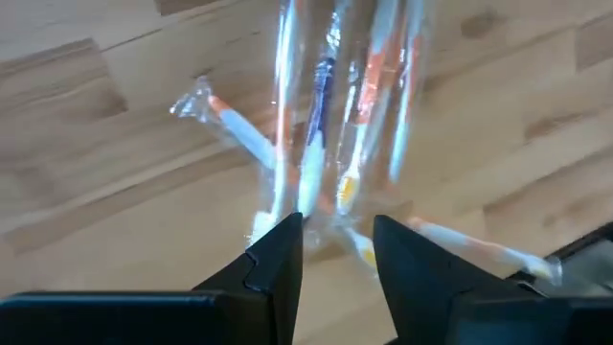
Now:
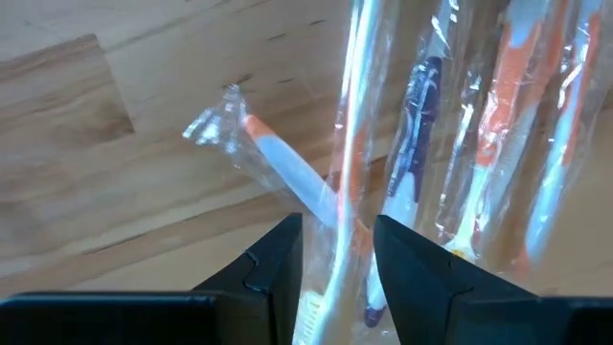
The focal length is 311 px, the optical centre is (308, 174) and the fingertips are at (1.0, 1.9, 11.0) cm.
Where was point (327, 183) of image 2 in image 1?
[268, 140]
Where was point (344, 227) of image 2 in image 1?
[281, 168]
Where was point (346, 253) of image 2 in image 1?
[282, 183]
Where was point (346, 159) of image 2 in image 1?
[280, 124]
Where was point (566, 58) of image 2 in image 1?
[403, 59]
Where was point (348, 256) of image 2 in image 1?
[284, 185]
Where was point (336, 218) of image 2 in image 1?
[275, 162]
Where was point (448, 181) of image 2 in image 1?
[342, 135]
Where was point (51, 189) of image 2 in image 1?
[61, 156]
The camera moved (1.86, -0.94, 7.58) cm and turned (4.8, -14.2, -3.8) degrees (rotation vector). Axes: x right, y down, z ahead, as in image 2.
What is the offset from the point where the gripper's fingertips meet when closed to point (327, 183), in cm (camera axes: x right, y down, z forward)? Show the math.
In image 1: (268, 140)
Lens distortion: small
Corrected for the turn = (268, 140) rotated by (-4.8, 14.2, 3.8) degrees = (347, 166)
Parallax in x = 347 - 327 = 20 px
Pixels from centre = 347 - 308 = 39 px
Depth = (focal length × move right - pixels from centre × move ahead) / parallax = (311 × 1.86 - 39 × 7.58) / 20 = (578.46 - 295.62) / 20 = 282.84 / 20 = 14.1 cm
Right of the camera = (x - centre x) × depth / focal length = (327 - 308) × 14.1 / 311 = 0.9 cm
Down from the camera = (y - centre y) × depth / focal length = (183 - 174) × 14.1 / 311 = 0.4 cm
Offset = (right, down, depth) - fingertips = (0.9, 0.4, 14.1) - (1.0, 1.9, 11.0) = (-0.1, -1.5, 3.1) cm
Between the fingers? no
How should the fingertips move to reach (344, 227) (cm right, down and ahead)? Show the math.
In image 1: (281, 168)
Lens distortion: small
Corrected for the turn = (281, 168) rotated by (-4.8, 14.2, 3.8) degrees = (358, 195)
Parallax in y = 195 - 227 = -32 px
Pixels from centre = 195 - 174 = 21 px
Depth = (focal length × move down - pixels from centre × move ahead) / parallax = (311 × (-0.94) - 21 × 7.58) / (-32) = (-292.34 - 159.18) / (-32) = -451.52 / (-32) = 14.1 cm
Right of the camera = (x - centre x) × depth / focal length = (344 - 308) × 14.1 / 311 = 1.6 cm
Down from the camera = (y - centre y) × depth / focal length = (227 - 174) × 14.1 / 311 = 2.4 cm
Offset = (right, down, depth) - fingertips = (1.6, 2.4, 14.1) - (1.0, 1.9, 11.0) = (0.6, 0.5, 3.1) cm
Between the fingers? no
